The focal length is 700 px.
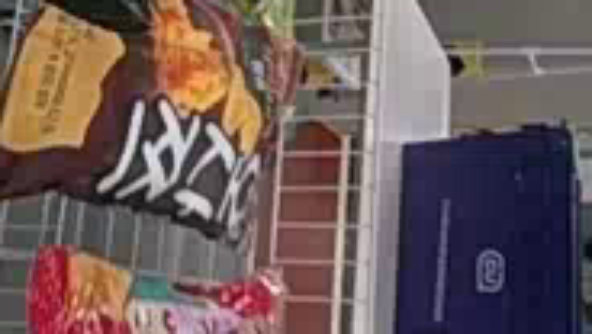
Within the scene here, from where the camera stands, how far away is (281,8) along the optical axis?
0.526m

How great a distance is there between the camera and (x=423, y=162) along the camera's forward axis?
131.6cm

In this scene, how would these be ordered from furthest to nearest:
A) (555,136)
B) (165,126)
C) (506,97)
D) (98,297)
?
1. (506,97)
2. (555,136)
3. (165,126)
4. (98,297)

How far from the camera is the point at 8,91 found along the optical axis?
0.971 feet

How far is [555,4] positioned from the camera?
2185 millimetres

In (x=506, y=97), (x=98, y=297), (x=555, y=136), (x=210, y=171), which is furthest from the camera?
(x=506, y=97)

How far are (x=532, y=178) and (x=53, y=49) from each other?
1.033 meters

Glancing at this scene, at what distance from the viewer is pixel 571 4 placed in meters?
2.164

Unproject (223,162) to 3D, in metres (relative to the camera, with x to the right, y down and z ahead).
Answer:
(-0.038, -0.002, 0.396)

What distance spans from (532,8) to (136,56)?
212.5 cm

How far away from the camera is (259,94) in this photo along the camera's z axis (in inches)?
16.99

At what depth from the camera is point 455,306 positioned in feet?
3.972

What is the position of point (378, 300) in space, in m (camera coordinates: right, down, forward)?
(0.145, 0.233, 1.209)

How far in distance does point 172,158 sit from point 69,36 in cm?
7.5

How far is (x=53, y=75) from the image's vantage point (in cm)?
30.4

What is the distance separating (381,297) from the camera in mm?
1219

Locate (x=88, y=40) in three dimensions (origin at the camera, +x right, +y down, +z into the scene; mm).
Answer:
(-84, -53, 313)

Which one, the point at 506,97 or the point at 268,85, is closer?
the point at 268,85

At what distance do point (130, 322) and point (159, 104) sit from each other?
0.098m

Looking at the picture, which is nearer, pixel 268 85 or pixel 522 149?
pixel 268 85

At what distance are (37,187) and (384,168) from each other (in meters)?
0.980

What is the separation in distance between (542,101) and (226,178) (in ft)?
7.496

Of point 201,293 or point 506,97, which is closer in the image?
point 201,293
